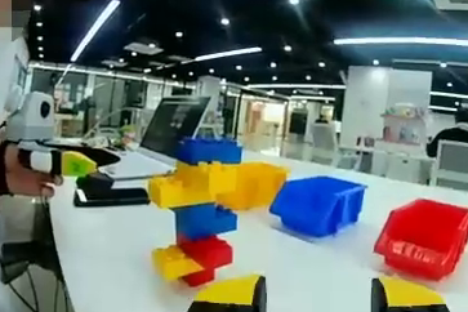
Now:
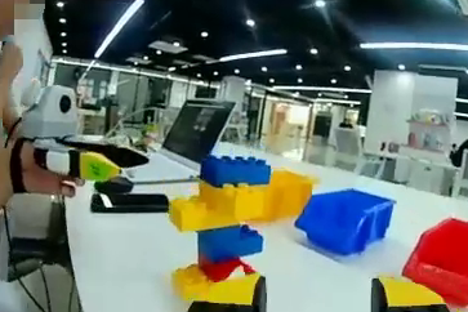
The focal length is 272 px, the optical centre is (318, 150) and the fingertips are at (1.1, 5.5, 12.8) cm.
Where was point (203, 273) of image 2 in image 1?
[181, 251]
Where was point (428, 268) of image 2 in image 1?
[398, 245]
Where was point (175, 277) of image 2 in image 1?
[156, 256]
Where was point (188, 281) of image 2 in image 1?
[168, 259]
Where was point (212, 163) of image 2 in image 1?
[187, 145]
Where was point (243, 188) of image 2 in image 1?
[216, 165]
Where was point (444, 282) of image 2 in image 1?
[413, 257]
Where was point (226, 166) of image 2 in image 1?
[201, 146]
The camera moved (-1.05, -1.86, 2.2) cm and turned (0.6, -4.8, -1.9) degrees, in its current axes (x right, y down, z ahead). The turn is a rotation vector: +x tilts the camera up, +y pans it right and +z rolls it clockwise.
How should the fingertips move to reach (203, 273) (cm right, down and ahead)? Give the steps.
Same point in image 1: (181, 251)
Lens distortion: too large to triangulate
Estimated depth ≈ 23.4 cm
Right of the camera ≈ -11.5 cm
Down from the camera ≈ 12.4 cm
From the fingertips = (right, down, depth) − fingertips = (-11.5, 12.4, 23.4) − (1.1, 5.5, 12.8) = (-12.6, 6.9, 10.6) cm
Would closing now pinch that exact spot? no
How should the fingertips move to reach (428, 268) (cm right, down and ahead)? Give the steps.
Same point in image 1: (398, 245)
Lens distortion: too large to triangulate
Estimated depth ≈ 31.0 cm
Right of the camera ≈ 14.4 cm
Down from the camera ≈ 15.5 cm
From the fingertips = (right, down, depth) − fingertips = (14.4, 15.5, 31.0) − (1.1, 5.5, 12.8) = (13.3, 10.0, 18.2) cm
Would closing now pinch that exact spot? no
